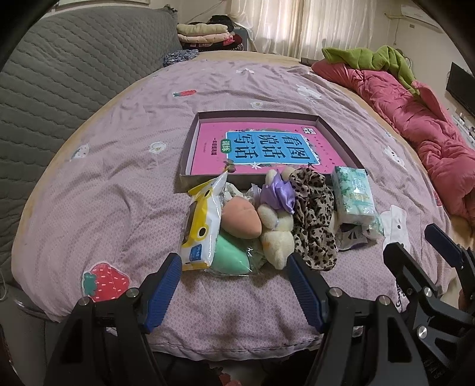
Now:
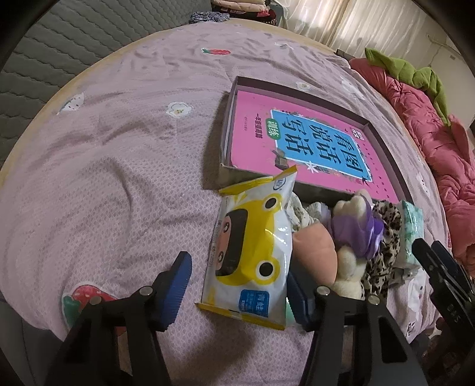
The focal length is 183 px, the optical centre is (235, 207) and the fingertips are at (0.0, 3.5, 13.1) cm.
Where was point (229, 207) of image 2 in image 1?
[191, 202]
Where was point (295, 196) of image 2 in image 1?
[230, 185]
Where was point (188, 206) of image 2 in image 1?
[164, 204]
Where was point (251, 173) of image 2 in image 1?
[199, 176]
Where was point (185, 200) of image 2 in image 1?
[161, 201]
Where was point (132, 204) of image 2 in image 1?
[131, 209]
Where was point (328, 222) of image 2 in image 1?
[258, 195]
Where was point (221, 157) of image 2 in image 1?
[180, 171]
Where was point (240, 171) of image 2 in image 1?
[192, 176]
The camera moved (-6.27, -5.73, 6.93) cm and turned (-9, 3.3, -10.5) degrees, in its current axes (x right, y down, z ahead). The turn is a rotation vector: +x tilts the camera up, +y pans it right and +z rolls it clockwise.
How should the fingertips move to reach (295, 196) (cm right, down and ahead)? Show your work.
Match in image 1: (230, 185)
Lens distortion: small
Without the rotation = (230, 185) rotated by (9, -3.3, 10.5) degrees = (226, 154)
Parallax in x = 226 - 295 = -69 px
Pixels from centre = 226 - 235 = -9 px
Depth = (focal length * move right - pixels from centre * move ahead) / parallax = (183 * (-6.27) - (-9) * 6.93) / (-69) = (-1147.41 - (-62.37)) / (-69) = -1085.04 / (-69) = 15.7 cm
Right of the camera: about 5.4 cm
Down from the camera: about -1.0 cm
Offset = (right, down, depth) - fingertips = (5.4, -1.0, 15.7) - (0.0, 3.5, 13.1) = (5.4, -4.5, 2.6) cm
Between the fingers? no
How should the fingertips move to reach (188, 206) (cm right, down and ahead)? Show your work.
Match in image 1: (164, 204)
Lens distortion: small
Without the rotation = (164, 204) rotated by (9, -3.3, 10.5) degrees = (155, 160)
Parallax in y = 160 - 206 = -46 px
Pixels from centre = 160 - 207 = -47 px
Depth = (focal length * move down - pixels from centre * move ahead) / parallax = (183 * (-5.73) - (-47) * 6.93) / (-46) = (-1048.59 - (-325.71)) / (-46) = -722.88 / (-46) = 15.7 cm
Right of the camera = (x - centre x) * depth / focal length = (188 - 235) * 15.7 / 183 = -4.0 cm
Down from the camera = (y - centre y) * depth / focal length = (206 - 207) * 15.7 / 183 = -0.1 cm
Offset = (right, down, depth) - fingertips = (-4.0, -0.1, 15.7) - (0.0, 3.5, 13.1) = (-4.0, -3.6, 2.6) cm
Between the fingers? no
